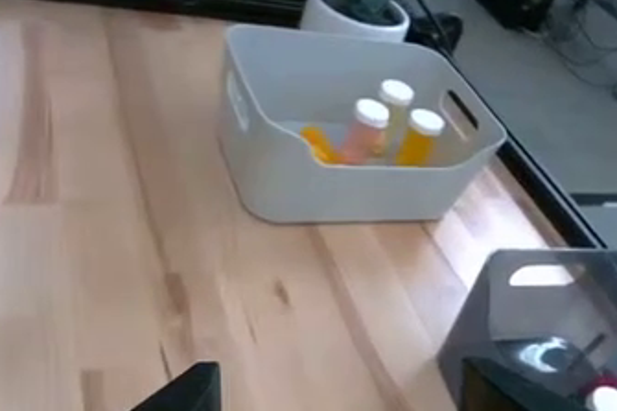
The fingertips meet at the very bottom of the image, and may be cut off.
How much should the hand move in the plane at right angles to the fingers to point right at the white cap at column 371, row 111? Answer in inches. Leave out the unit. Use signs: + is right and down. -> [1.7, -0.9]
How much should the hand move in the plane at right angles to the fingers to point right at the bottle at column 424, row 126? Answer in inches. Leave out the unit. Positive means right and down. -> [3.3, -0.5]
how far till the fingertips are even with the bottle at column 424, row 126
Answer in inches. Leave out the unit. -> 14.6
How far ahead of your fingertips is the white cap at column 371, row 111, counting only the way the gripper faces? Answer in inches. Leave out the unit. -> 14.5
